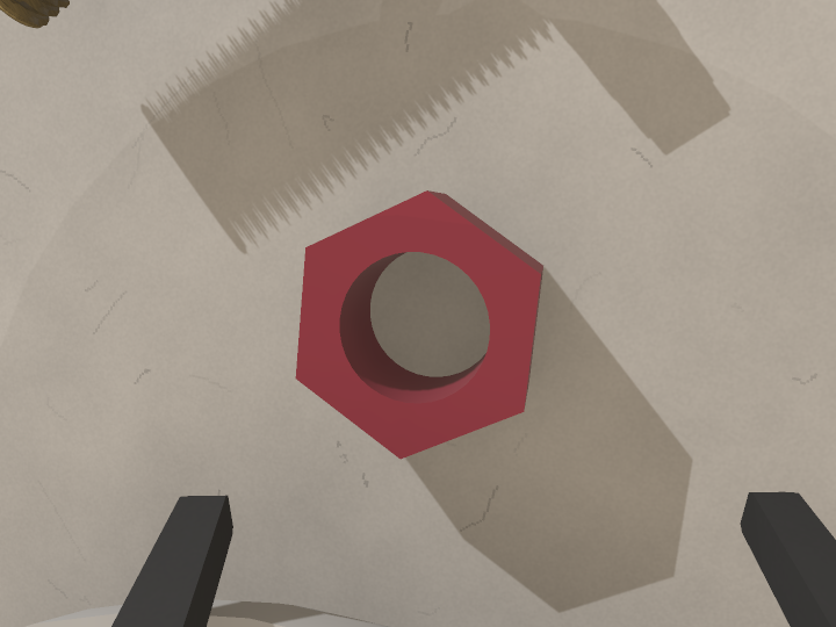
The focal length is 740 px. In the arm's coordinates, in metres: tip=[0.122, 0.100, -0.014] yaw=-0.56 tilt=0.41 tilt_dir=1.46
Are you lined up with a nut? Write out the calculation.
Nut: at (358, 355)
Going straight down, the gripper lands at: (504, 439)
Error right in the image ≈ -0.024 m
Error up in the image ≈ 0.018 m
Image right, in the arm's axes = (cos(yaw), sin(yaw)) = (cos(-0.56), sin(-0.56)) = (0.847, -0.531)
Image up, in the arm's axes = (-sin(yaw), cos(yaw)) = (0.531, 0.847)
Move = error right * image right + error up * image up = -0.024 * (0.847, -0.531) + 0.018 * (0.531, 0.847) = (-0.011, 0.028) m
Target = tip + move = (0.122, 0.100) + (-0.011, 0.028) = (0.111, 0.128) m
Distance to move = sqrt((-0.011)^2 + 0.028^2) = 0.030 m
Lined up (within 0.02 m)? 0.030 >= 0.02, so no
